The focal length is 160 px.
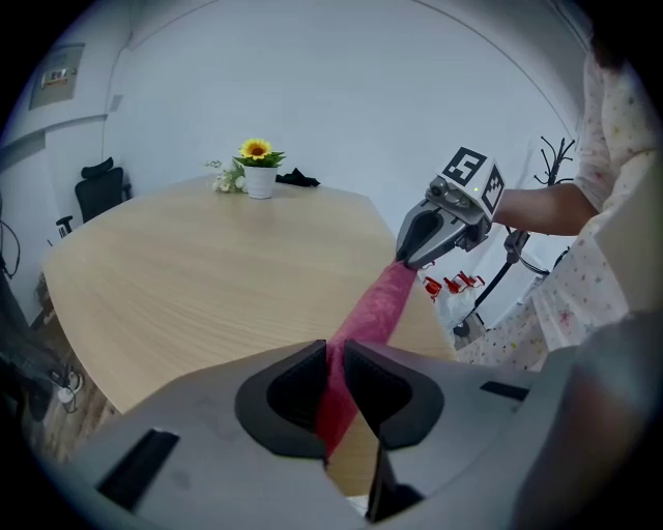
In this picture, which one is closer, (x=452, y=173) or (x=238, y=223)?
(x=452, y=173)

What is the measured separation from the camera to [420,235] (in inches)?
9.64

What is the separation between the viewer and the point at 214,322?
0.12 meters

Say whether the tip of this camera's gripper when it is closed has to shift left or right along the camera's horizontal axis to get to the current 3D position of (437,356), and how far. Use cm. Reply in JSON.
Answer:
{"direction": "right", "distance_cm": 10.9}

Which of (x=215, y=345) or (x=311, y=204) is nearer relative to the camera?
(x=215, y=345)

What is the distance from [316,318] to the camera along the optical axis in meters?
0.16

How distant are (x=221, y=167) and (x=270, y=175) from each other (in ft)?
0.69

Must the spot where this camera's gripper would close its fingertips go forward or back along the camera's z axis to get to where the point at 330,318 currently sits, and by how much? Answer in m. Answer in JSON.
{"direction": "forward", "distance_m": 0.050}

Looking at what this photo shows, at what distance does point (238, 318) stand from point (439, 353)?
219 millimetres

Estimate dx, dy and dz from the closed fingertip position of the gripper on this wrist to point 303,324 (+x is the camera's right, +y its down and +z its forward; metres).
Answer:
(-0.039, 0.006, 0.037)

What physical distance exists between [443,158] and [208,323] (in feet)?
3.77

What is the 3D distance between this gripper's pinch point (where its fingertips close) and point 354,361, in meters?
0.03

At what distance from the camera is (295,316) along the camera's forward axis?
0.15 metres

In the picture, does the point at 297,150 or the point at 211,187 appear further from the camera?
the point at 297,150

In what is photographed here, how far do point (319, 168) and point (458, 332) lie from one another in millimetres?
1588

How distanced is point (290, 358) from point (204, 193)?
62.4 cm

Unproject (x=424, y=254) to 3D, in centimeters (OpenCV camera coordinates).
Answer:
(12.6, -1.5, 20.1)

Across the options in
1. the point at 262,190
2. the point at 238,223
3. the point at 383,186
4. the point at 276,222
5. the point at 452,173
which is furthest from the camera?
the point at 383,186

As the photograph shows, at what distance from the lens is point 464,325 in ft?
3.61

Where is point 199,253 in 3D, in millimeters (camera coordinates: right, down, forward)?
(-201, -18, 191)

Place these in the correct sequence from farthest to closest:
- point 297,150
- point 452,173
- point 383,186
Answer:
point 383,186
point 297,150
point 452,173

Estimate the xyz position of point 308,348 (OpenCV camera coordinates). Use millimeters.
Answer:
(-16, 53, 92)

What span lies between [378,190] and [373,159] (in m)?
0.18

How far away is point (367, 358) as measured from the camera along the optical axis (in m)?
0.08

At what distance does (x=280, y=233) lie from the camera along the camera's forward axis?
288mm

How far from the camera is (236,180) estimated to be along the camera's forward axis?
0.43 meters

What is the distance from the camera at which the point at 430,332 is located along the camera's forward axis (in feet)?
0.55
